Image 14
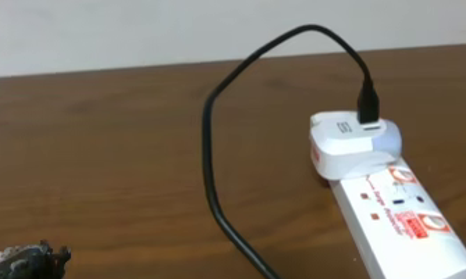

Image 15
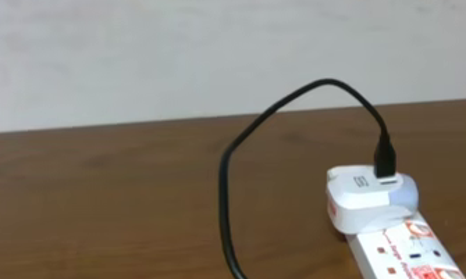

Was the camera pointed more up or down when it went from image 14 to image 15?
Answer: Up.
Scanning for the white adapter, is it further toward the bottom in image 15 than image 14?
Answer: Yes.
